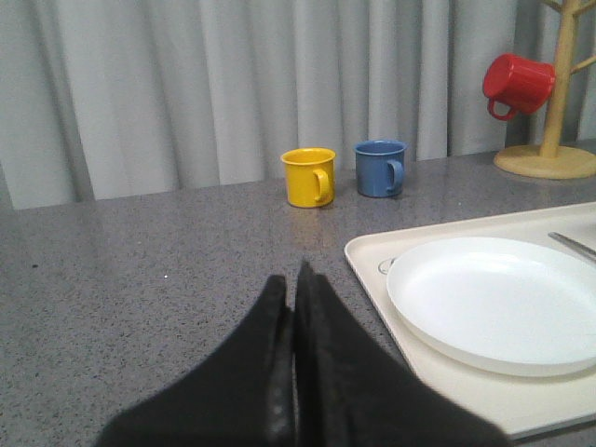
depth check: the spot at (298, 143) beyond the spot at (485, 218)? Return a boolean.
true

depth check: the spot at (326, 311) beyond the spot at (461, 264)? Return a boolean.
false

What's the distance from my viewpoint to the spot at (330, 109)? A rough figure will do. Write numbers in words.
seven hundred sixty-four millimetres

Guess how far the spot at (59, 136) is from the lens. A rough figure will do. Write numbers in words.
seven hundred twelve millimetres

i need the depth for the spot at (72, 115)
A rough figure will do. Write numbers in words.
seven hundred seventeen millimetres

